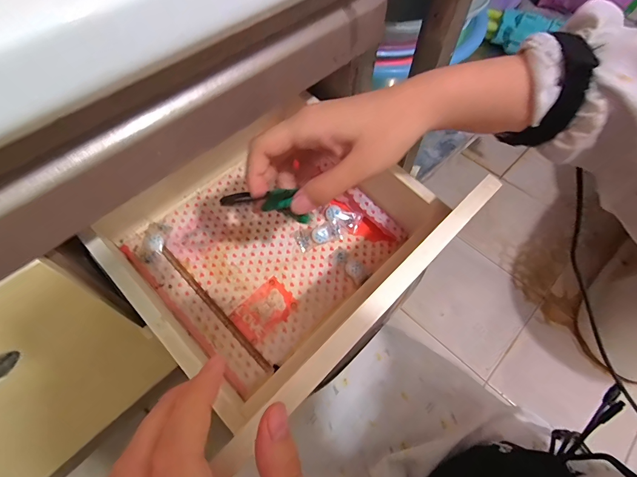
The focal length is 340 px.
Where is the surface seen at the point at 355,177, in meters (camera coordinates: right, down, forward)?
(0.025, -0.041, 0.230)

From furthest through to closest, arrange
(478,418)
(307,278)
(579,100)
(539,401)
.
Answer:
1. (539,401)
2. (478,418)
3. (307,278)
4. (579,100)

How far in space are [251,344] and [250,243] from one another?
0.351 feet

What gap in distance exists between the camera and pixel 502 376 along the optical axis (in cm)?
80.3

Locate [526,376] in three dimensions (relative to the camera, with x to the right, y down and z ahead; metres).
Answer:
(0.483, 0.320, 0.798)

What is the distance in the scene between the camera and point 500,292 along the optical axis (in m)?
0.906

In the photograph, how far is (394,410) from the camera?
0.436 m

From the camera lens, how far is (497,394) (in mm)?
789

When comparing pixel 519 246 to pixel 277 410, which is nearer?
pixel 277 410

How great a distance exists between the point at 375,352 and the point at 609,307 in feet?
2.457

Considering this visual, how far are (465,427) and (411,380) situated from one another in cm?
7.9

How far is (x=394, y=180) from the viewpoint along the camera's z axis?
34.4 cm

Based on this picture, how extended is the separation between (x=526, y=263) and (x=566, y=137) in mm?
805

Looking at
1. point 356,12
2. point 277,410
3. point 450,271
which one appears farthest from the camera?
point 450,271

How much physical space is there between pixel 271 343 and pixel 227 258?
0.332 ft

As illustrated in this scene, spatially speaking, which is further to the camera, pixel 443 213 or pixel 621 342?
pixel 621 342

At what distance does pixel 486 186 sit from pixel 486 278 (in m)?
0.736

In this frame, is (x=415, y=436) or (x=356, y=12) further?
(x=415, y=436)

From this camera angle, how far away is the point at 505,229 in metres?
0.998

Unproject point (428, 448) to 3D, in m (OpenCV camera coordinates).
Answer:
(0.129, 0.248, 0.406)

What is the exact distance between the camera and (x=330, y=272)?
0.368 metres

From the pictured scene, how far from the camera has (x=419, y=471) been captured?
1.301ft

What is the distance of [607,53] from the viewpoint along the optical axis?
0.212 m
